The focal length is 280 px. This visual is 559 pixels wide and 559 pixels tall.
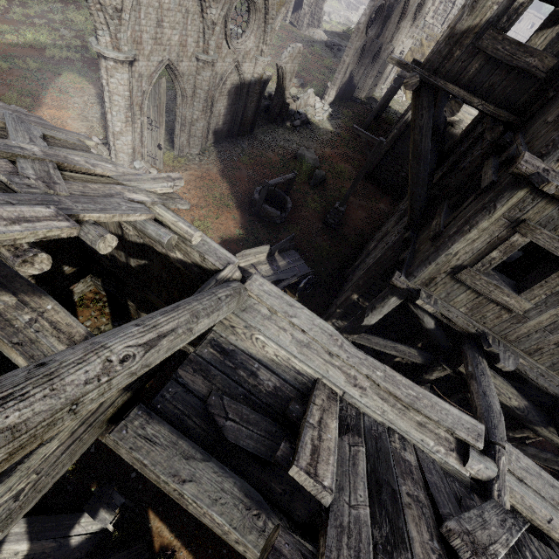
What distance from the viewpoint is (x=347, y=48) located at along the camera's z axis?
21469 mm

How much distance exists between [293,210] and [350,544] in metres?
14.1

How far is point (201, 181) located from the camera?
1391 cm

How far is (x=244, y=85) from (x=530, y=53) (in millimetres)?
13298

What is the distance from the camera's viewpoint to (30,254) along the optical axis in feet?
7.02

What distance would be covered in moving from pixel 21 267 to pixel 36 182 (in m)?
1.31

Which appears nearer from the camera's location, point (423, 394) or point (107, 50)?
point (423, 394)

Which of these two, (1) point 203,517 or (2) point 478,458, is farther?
(2) point 478,458

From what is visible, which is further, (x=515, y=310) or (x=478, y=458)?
(x=515, y=310)

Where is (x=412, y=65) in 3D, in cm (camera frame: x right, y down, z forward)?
(275, -441, 578)

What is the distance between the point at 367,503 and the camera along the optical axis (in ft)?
7.99

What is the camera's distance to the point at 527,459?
13.9 feet

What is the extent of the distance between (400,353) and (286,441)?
5545 mm

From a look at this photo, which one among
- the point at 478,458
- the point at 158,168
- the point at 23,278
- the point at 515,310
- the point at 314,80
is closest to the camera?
the point at 23,278

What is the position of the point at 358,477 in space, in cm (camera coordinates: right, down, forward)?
(76, 190, 268)

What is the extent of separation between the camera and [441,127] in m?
8.19

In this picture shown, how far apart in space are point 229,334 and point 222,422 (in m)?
1.22

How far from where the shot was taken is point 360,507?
7.70ft

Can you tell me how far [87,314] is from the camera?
882cm

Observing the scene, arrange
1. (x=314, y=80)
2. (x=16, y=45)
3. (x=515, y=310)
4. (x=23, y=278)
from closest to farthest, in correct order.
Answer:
(x=23, y=278)
(x=515, y=310)
(x=16, y=45)
(x=314, y=80)

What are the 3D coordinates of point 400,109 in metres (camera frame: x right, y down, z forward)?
(13.29, -18.66, 30.70)

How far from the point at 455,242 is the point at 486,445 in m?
3.34

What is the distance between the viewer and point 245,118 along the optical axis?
54.6ft
